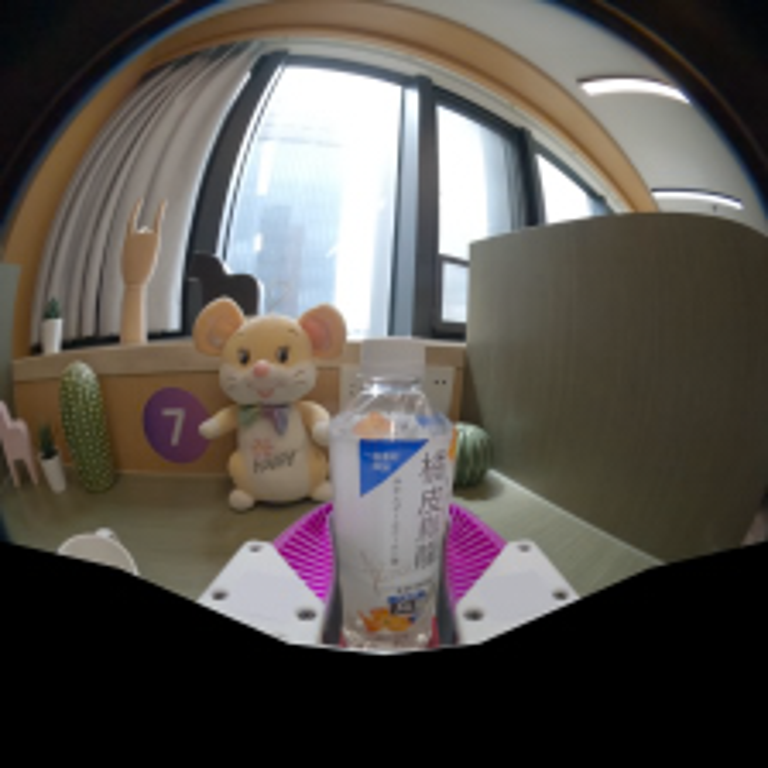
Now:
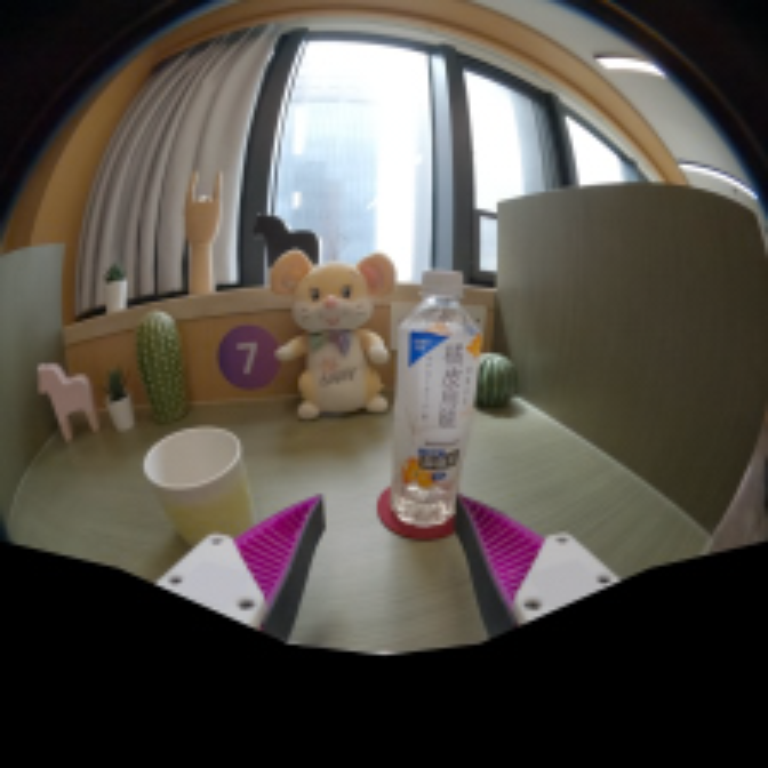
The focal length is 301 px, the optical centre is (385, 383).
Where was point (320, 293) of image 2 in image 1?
[250, 356]
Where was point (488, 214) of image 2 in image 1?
[451, 259]
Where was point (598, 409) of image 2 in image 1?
[593, 484]
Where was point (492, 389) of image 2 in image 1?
[464, 467]
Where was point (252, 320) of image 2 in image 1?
[178, 382]
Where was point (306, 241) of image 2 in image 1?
[244, 287]
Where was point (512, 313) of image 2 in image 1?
[485, 374]
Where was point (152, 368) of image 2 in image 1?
[75, 430]
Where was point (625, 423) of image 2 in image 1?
[627, 497]
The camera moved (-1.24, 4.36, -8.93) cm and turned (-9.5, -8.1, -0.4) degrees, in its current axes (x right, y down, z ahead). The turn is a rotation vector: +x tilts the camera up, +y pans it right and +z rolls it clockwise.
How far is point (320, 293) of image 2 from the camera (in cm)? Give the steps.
Same point in image 1: (250, 356)
Lens distortion: too large to triangulate
Depth by eye ≈ 41.2 cm
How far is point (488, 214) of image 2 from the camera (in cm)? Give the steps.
Same point in image 1: (451, 259)
Lens distortion: too large to triangulate
Depth by eye ≈ 106.3 cm
